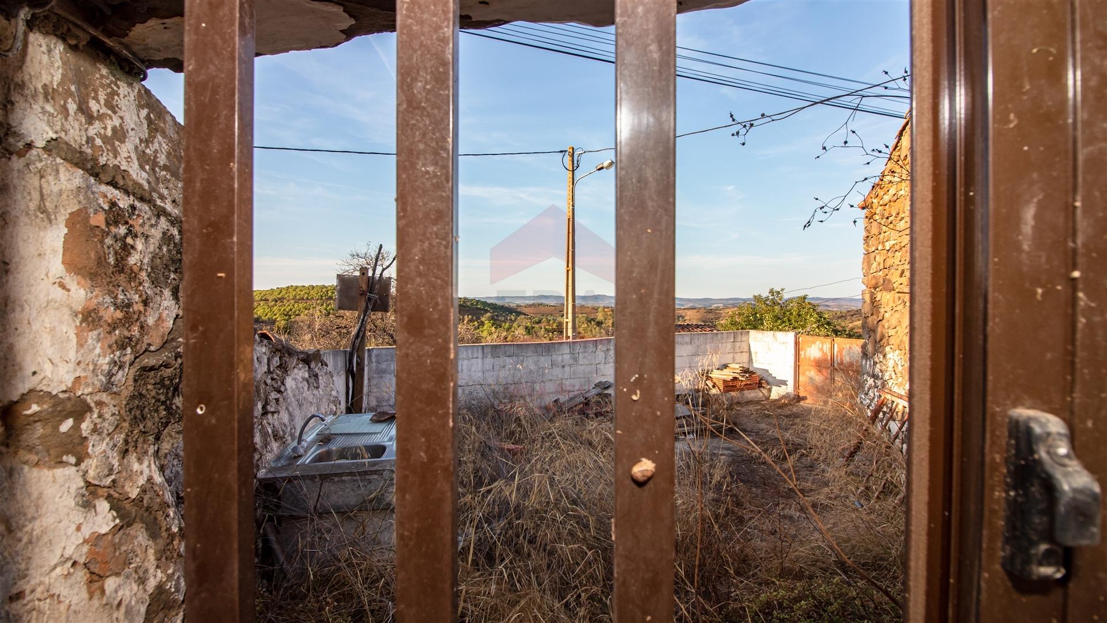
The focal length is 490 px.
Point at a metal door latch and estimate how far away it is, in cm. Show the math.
Location: (1045, 498)
Edges: (1040, 411), (1050, 578)
Size in pixels = √((1050 − 1040)² + (578 − 411)²) = 167 px
Actual size ≈ 12.5 cm
Distance from the camera = focal length × actual size ÷ size in pixels = 490 × 12.5 ÷ 167 = 36.7 cm
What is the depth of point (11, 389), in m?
0.416
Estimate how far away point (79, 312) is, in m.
0.426
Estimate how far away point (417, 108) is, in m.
0.406
